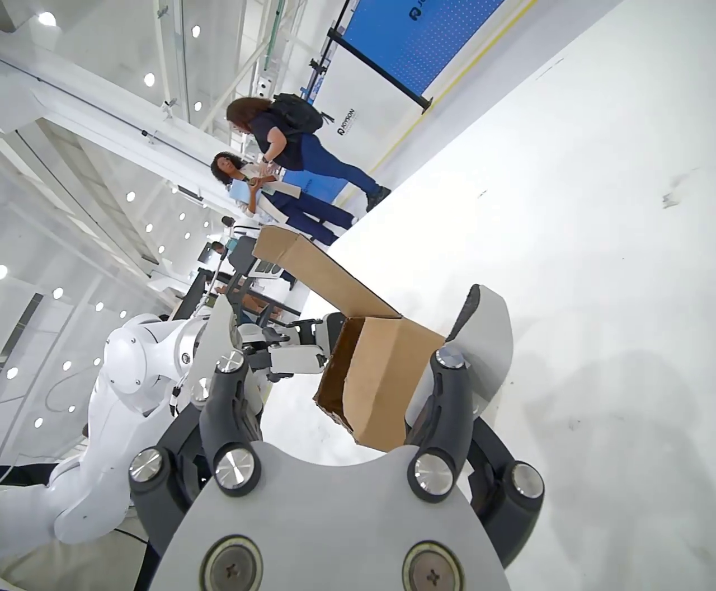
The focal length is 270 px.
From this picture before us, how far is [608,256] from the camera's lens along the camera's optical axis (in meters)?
0.14

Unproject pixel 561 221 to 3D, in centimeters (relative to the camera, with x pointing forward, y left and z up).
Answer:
(18.0, -15.9, 5.0)

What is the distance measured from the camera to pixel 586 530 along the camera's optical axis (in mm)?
105

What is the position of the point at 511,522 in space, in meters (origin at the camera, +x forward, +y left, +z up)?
(0.061, -0.042, -0.056)

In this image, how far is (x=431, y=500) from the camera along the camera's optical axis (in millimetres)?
53

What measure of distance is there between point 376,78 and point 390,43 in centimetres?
35.2

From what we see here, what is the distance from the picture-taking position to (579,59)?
214 mm

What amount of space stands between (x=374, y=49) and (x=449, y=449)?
3262 millimetres

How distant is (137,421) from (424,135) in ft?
9.63

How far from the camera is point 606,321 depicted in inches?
5.26

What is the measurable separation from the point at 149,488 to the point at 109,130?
3747mm

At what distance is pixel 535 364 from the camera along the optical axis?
16.0 cm

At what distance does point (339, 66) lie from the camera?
8.638ft

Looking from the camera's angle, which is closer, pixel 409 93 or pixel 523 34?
pixel 523 34

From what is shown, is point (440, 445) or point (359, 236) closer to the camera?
point (440, 445)

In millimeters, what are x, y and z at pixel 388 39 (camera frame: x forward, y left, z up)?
(2263, -446, 2258)

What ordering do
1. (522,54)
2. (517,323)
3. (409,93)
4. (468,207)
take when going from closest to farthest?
(517,323) → (468,207) → (522,54) → (409,93)

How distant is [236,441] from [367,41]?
3.27 metres

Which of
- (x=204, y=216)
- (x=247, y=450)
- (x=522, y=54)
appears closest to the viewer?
(x=247, y=450)

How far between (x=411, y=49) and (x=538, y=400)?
3131mm

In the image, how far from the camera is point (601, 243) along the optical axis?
15.0 cm

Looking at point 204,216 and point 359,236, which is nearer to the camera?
point 359,236

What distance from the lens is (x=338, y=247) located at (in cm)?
74.0
